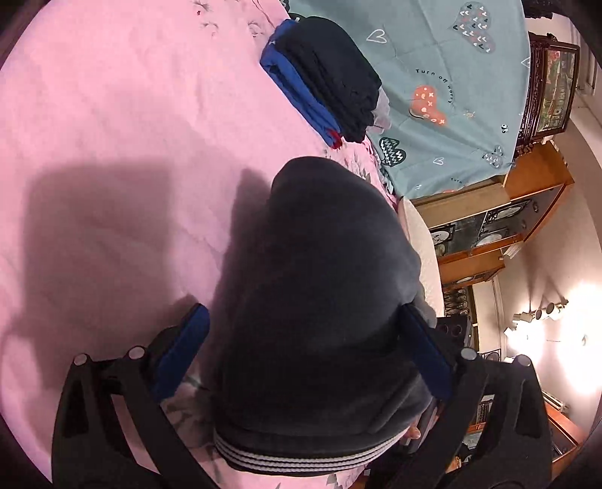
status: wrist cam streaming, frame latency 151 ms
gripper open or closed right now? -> It's open, with the fingers spread either side of the dark grey fabric.
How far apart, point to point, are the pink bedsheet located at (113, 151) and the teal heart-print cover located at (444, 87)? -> approximately 727 mm
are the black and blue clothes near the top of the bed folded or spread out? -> They're folded and stacked in a small pile.
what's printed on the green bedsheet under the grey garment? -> That sheet is pink, not green, with a floral print.
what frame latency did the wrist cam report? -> 151 ms
